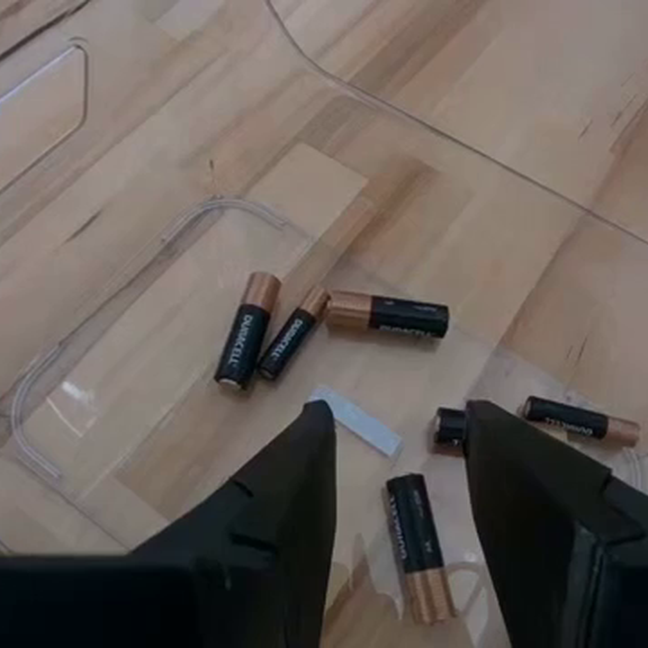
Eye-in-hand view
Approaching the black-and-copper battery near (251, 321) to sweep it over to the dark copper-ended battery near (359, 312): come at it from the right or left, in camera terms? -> Left
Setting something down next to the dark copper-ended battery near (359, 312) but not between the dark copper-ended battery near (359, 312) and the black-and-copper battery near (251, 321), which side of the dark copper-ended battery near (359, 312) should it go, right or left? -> Right
